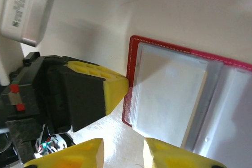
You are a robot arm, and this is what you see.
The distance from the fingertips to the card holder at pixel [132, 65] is 96 mm.
